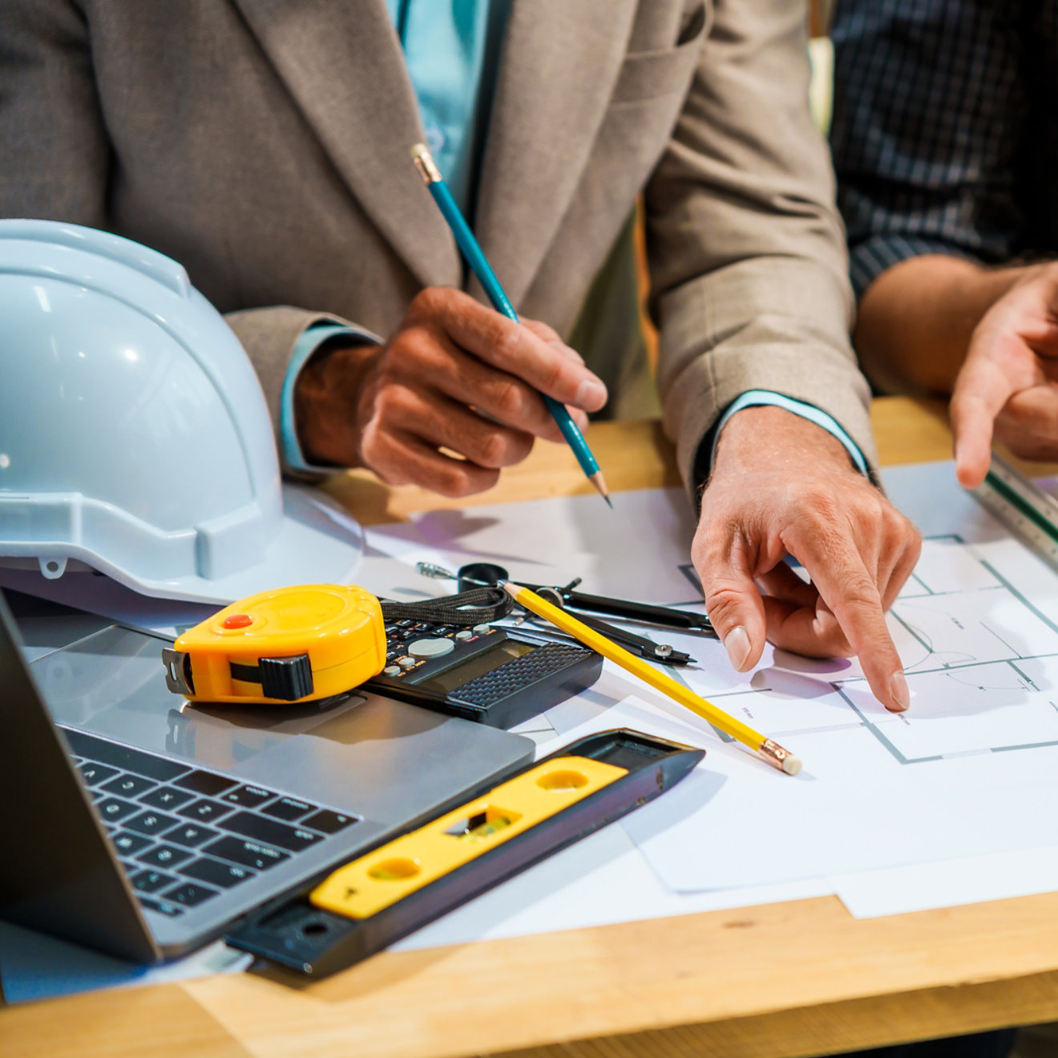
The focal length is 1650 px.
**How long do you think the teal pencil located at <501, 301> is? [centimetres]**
approx. 20.7 centimetres

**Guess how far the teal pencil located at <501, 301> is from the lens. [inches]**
approx. 32.7 inches

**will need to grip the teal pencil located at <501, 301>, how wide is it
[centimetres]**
approx. 0.8 centimetres

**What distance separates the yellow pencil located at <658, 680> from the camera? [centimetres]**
approx. 64.3 centimetres

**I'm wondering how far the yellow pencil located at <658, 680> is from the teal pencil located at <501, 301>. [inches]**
approx. 10.4 inches

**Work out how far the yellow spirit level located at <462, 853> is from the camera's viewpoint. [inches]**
approx. 21.0 inches

